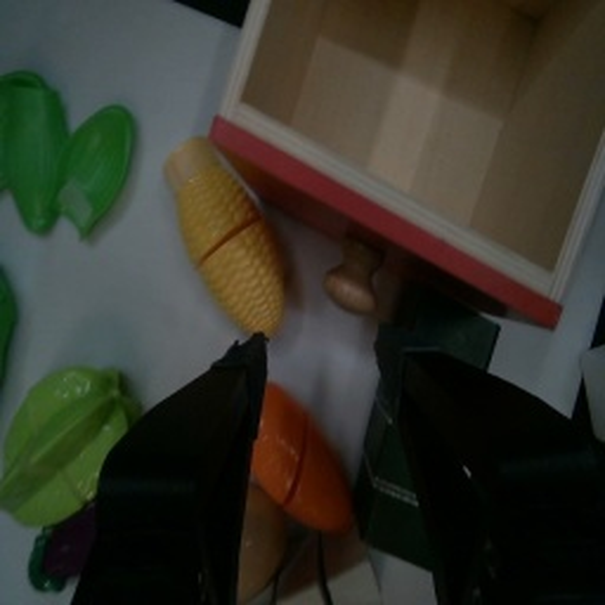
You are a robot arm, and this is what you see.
Between the yellow corn cob near (225, 237) and the spot at pixel (336, 320), which is further from where the shot was taken?
the spot at pixel (336, 320)
I want to know how far the spot at pixel (55, 107) is from the camera. No need to be exact.
20 centimetres
Any idea how far the yellow corn cob near (225, 237) is from the red-rimmed wooden box near (426, 119)? No need to be exact.
11 centimetres
